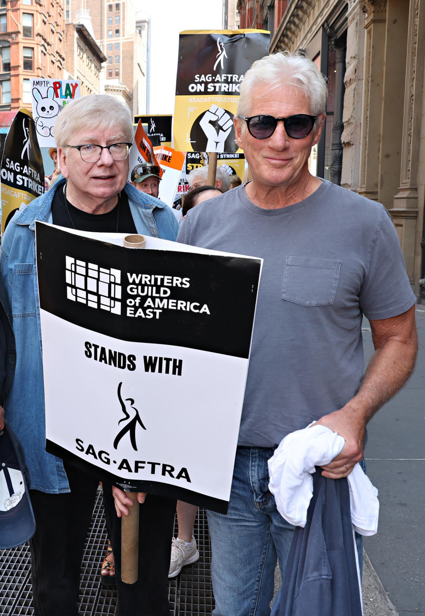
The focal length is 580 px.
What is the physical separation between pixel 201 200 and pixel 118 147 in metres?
1.80

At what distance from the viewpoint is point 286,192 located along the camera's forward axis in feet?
5.52

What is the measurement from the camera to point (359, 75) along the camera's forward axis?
11.5 m

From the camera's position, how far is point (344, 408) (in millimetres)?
1566

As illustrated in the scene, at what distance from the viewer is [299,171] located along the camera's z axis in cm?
165

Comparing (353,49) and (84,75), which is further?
(84,75)

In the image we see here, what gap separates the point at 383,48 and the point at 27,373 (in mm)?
10929

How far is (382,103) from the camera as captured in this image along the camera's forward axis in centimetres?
1088

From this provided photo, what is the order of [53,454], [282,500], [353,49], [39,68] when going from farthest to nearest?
[39,68] > [353,49] > [53,454] > [282,500]

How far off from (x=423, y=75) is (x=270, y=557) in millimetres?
8962

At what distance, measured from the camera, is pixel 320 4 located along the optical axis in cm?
1508

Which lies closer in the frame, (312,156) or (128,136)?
(128,136)

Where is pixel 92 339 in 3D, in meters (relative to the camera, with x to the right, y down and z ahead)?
(-0.33, 0.09, 1.59)

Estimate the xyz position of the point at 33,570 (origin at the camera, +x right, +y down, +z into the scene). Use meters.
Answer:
(-0.68, 1.00, 2.20)

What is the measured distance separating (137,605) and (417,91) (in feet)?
29.3

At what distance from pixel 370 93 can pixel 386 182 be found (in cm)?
177

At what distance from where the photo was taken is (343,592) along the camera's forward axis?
5.00 ft

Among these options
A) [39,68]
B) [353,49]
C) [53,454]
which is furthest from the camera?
[39,68]

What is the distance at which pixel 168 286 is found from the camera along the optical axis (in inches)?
57.9

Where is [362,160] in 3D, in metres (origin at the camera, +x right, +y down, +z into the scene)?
(2.99, -2.93, 11.43)

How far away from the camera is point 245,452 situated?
1739mm

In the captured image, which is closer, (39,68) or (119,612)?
(119,612)

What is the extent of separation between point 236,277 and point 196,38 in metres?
4.31
